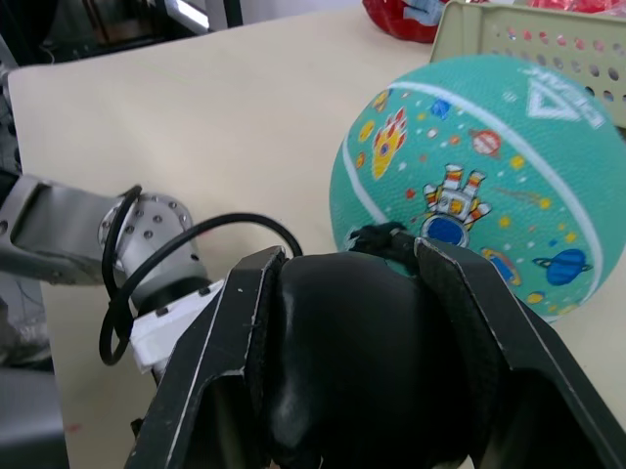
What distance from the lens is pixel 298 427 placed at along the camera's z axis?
0.06m

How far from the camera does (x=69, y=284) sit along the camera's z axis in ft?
0.84

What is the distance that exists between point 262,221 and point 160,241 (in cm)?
7.1

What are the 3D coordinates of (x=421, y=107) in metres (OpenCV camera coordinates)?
(0.057, -0.064, 0.195)

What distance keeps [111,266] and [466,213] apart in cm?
20.4

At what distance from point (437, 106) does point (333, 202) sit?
0.274ft

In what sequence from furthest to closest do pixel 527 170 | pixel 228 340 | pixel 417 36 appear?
pixel 417 36, pixel 527 170, pixel 228 340

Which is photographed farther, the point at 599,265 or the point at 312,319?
the point at 599,265

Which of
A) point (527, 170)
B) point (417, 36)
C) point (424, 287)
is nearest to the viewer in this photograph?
point (424, 287)

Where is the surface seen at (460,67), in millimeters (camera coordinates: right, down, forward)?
(85, -93, 213)

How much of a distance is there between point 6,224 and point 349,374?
24.5 centimetres

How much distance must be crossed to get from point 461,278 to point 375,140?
14.8 cm

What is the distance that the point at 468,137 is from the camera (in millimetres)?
177

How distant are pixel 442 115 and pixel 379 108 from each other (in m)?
0.04

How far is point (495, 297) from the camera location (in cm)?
6.4

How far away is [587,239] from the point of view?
6.91 inches

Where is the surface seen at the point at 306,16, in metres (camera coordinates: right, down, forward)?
(-0.010, -0.467, 0.814)

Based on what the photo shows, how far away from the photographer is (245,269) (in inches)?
3.06

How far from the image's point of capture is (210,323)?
0.210 ft

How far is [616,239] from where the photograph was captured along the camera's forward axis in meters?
0.19

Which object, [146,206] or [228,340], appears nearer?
[228,340]

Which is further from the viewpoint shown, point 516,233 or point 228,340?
point 516,233

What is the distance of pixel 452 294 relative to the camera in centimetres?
7.2
